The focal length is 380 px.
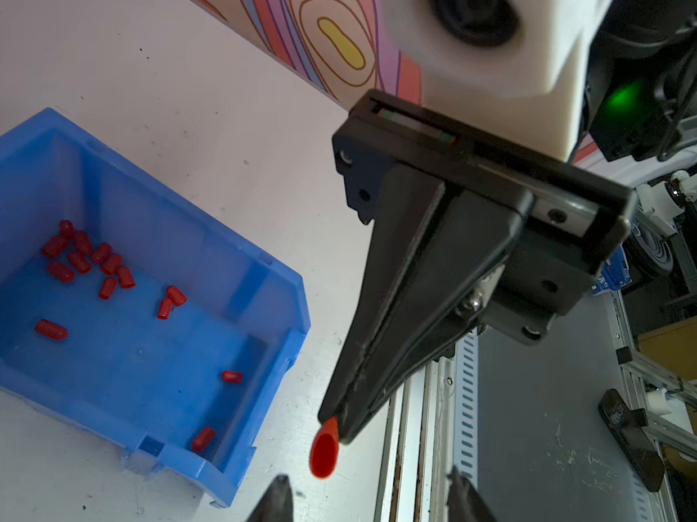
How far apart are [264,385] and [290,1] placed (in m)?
0.564

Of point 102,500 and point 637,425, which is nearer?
point 102,500

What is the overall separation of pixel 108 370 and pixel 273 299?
0.460 ft

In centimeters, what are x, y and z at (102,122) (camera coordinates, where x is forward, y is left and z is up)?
(41.7, 25.5, 13.4)

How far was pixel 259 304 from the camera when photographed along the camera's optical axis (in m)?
0.342

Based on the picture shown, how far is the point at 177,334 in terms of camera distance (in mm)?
351

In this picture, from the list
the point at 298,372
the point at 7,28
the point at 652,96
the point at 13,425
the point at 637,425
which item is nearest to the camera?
the point at 652,96

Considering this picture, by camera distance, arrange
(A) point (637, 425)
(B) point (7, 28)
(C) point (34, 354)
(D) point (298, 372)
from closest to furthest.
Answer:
(C) point (34, 354), (D) point (298, 372), (B) point (7, 28), (A) point (637, 425)

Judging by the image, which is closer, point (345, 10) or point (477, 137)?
point (477, 137)

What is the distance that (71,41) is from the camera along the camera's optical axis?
0.447 meters

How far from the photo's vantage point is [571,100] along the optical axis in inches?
4.26

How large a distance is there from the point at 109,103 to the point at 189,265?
223 mm

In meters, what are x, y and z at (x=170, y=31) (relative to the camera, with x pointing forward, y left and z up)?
(0.524, 0.231, 0.279)

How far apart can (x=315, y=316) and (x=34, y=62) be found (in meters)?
0.376

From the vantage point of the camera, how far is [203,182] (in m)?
0.441

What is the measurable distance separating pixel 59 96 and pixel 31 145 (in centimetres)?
19.6

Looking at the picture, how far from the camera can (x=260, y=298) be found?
1.094 feet

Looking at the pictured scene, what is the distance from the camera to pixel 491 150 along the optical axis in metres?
0.128

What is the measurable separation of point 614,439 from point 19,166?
79.5cm

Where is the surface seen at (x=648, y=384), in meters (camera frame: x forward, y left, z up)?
(0.726, -0.614, -0.236)

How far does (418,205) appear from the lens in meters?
0.124

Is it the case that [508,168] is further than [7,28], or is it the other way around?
[7,28]

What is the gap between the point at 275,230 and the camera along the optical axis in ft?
1.500
